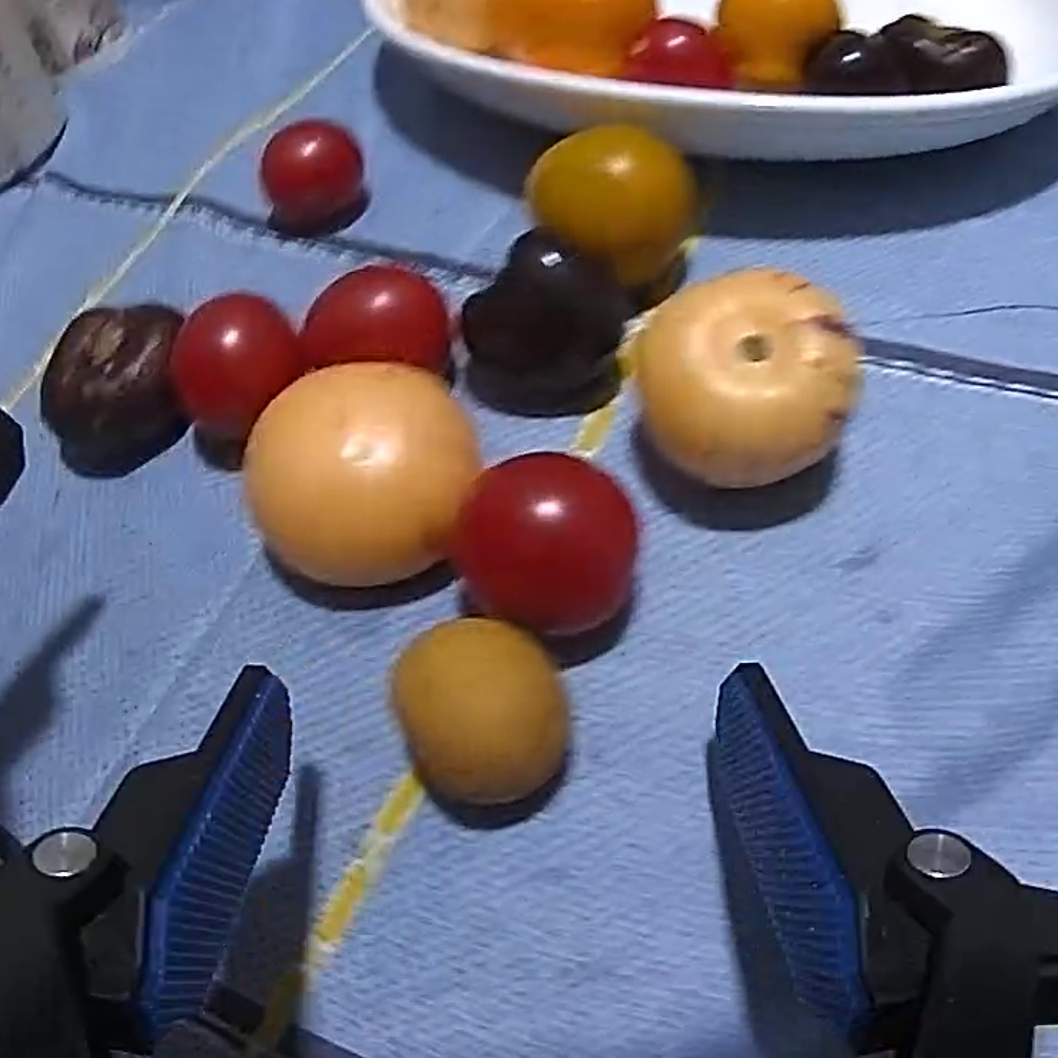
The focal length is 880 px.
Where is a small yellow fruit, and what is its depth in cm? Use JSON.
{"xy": [481, 709], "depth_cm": 11.8}
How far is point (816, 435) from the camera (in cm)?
14.1
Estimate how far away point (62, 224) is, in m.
0.269
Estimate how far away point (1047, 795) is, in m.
0.112
